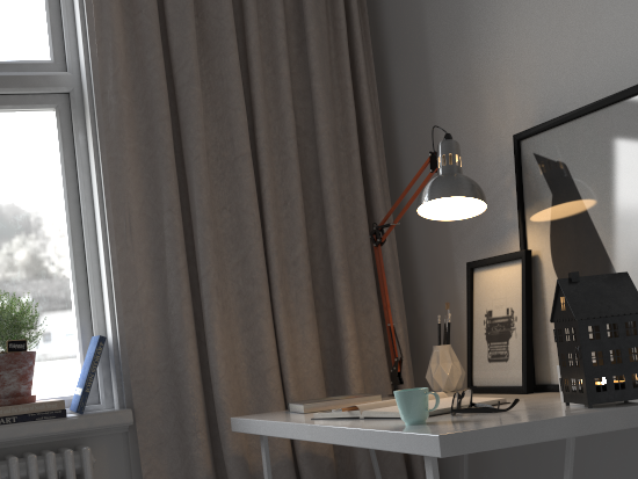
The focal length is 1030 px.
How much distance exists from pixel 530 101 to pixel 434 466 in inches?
43.3

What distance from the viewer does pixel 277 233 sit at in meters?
2.95

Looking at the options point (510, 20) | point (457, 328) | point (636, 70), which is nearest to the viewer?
point (636, 70)

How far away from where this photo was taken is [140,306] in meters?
2.80

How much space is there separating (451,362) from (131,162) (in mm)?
1031

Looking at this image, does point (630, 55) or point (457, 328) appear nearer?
point (630, 55)

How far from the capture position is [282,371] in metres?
2.88

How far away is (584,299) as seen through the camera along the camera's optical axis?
74.8 inches

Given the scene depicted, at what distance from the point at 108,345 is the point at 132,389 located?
190mm

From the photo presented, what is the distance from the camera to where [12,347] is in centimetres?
268

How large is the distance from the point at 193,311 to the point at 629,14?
134cm

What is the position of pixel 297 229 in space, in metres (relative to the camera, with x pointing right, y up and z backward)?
(-0.06, 0.03, -2.98)

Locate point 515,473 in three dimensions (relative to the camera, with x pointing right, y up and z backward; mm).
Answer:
(510, -609, -2682)

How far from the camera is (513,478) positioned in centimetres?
269

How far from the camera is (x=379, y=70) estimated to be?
10.6 feet

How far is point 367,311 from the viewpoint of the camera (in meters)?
3.01

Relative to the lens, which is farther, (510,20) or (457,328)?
(457,328)

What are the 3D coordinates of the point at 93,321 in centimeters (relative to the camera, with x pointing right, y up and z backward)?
(-65, -24, -291)

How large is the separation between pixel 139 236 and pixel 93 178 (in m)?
0.25

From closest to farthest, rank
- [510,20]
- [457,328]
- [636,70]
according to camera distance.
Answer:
1. [636,70]
2. [510,20]
3. [457,328]

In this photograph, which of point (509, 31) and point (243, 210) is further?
point (243, 210)

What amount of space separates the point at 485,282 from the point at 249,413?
757 millimetres

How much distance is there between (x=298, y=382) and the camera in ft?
9.49
